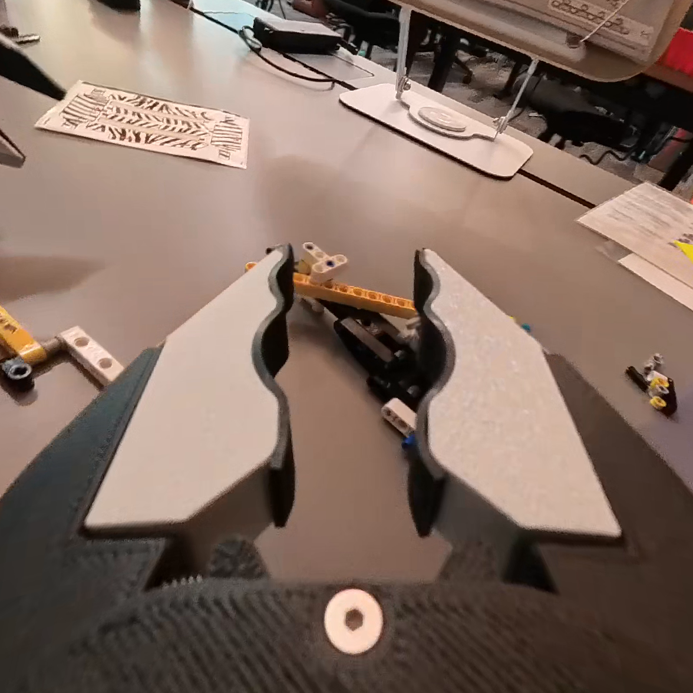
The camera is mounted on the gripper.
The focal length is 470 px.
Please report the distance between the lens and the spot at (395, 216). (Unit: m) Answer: It's 0.371 m away.
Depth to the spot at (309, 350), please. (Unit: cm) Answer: Approximately 24.4 cm.
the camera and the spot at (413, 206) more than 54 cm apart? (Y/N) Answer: N
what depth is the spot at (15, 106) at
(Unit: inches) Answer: I'd say 13.1 in.
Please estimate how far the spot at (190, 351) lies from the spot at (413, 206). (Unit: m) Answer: Close to 0.335 m.
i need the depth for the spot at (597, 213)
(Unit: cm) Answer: Maybe 49.2 cm.
